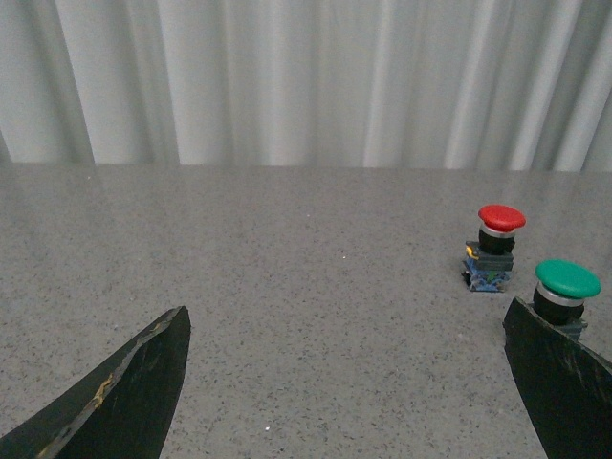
What's the distance to point (343, 49) from the camera position, in m? Answer in JSON.
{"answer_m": 0.593}
What depth does the camera see point (524, 80) at, in m? Answer in JSON.
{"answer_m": 0.613}
Of the two, point (142, 87) and point (482, 270), which one is farther back? Answer in JSON.
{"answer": "point (142, 87)"}
I'm trying to tell which is farther from the camera, point (602, 276) or point (378, 147). Answer in JSON.
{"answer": "point (378, 147)"}
From where this photo was taken, how far away is point (440, 252), in m? Answer in JSON.
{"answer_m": 0.418}
How much distance lies between point (142, 87) and point (482, 270), point to point, in m? Answer in JSON.
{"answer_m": 0.590}
